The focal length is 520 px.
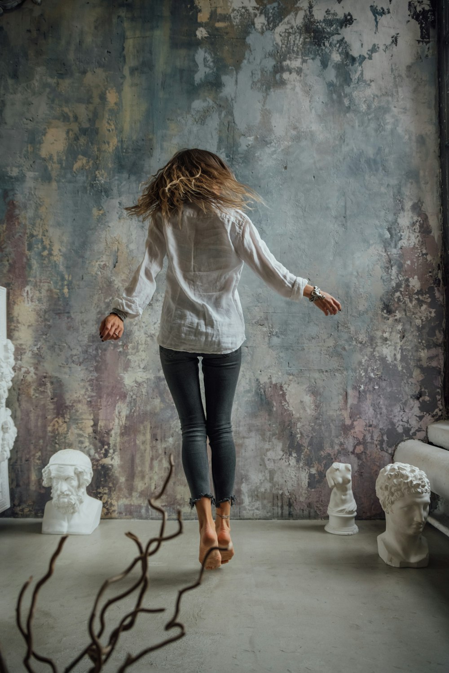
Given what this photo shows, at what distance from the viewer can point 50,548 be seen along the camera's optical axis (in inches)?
101

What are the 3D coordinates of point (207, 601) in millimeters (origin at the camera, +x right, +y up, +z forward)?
(-63, -991, 1942)

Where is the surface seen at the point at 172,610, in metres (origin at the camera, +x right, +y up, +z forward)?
(-0.19, -0.99, 1.88)

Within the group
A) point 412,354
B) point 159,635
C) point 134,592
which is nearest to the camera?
point 159,635

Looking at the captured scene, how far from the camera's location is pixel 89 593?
6.66ft

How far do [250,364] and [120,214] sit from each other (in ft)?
3.88

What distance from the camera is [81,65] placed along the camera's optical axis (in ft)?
10.3

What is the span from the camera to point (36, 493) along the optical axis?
3.04 metres

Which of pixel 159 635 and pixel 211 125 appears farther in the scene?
pixel 211 125

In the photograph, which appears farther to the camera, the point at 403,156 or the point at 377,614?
the point at 403,156

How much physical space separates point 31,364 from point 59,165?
120 centimetres

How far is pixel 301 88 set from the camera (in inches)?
123

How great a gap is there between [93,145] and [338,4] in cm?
169

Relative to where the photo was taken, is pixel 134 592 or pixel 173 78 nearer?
pixel 134 592

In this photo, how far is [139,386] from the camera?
308cm

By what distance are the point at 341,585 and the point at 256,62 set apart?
2848 millimetres

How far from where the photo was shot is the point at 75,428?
10.1 ft

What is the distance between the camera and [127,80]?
3.12 m

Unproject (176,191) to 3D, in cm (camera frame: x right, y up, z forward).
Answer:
(-20, 62, 223)

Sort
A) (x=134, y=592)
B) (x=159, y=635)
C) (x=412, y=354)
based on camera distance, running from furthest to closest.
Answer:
1. (x=412, y=354)
2. (x=134, y=592)
3. (x=159, y=635)

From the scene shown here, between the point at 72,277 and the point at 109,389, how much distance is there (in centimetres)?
70

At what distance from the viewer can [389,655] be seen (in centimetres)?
158

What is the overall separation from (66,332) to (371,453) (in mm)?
1935
